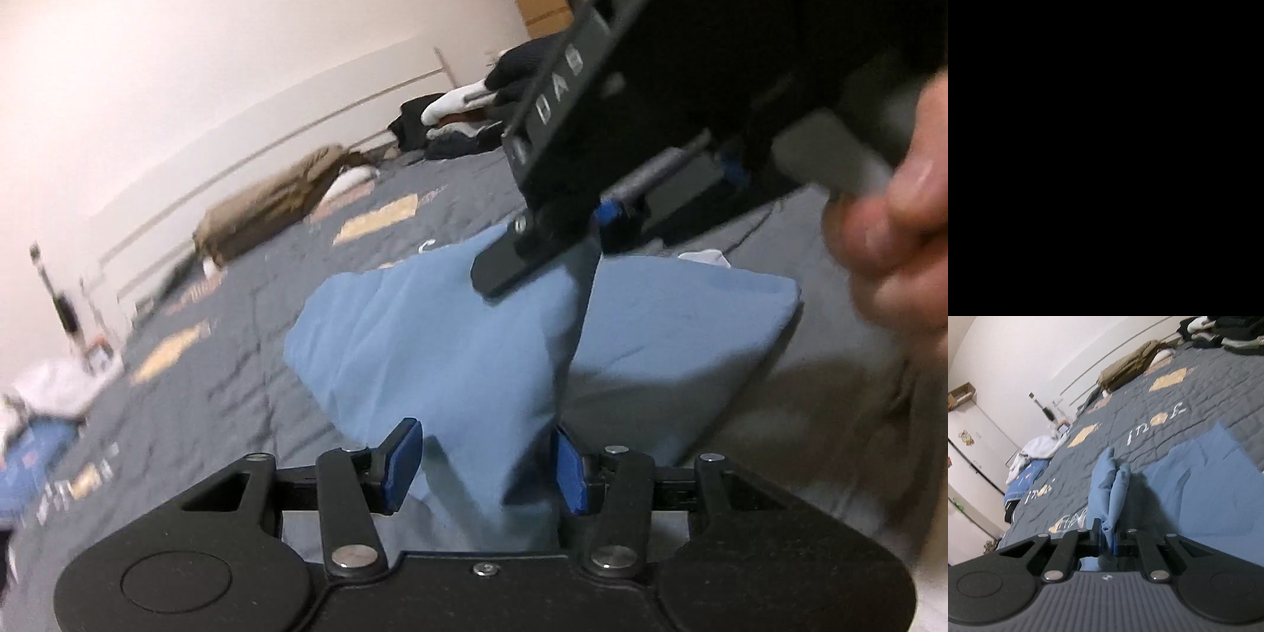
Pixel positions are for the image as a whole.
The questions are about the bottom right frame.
Which lies at a shorter distance from the camera: the spot at (1250, 557) or the bed at pixel (1217, 396)? Answer in a sentence. Answer: Checking the spot at (1250, 557) against the bed at pixel (1217, 396), the one with less depth is the spot at (1250, 557).
Of the spot at (1174, 456) and the spot at (1031, 569), which lies nearer to the camera? Answer in a sentence. Answer: Between the spot at (1174, 456) and the spot at (1031, 569), the one that comes first in depth is the spot at (1031, 569).
Measured from the camera, is the spot at (1215, 363) farther than the spot at (1075, 330)? Reply YES or NO. Answer: NO
How far does the spot at (1151, 373) lie from the point of view of this shot (millimeters)? Answer in a sentence. Answer: From the viewpoint of this photo, the spot at (1151, 373) is 1042 millimetres away.
camera to the spot at (1158, 389) distance pls
Report lengths in millimeters. Answer in a sentence. Answer: The scene depth at the spot at (1158, 389) is 702 millimetres.
If you stretched a string from the bed at pixel (1217, 396) straight to the spot at (1075, 330), how long would it be (millimeters)? Answer in a sentence. Answer: The distance from the bed at pixel (1217, 396) to the spot at (1075, 330) is 1651 millimetres.
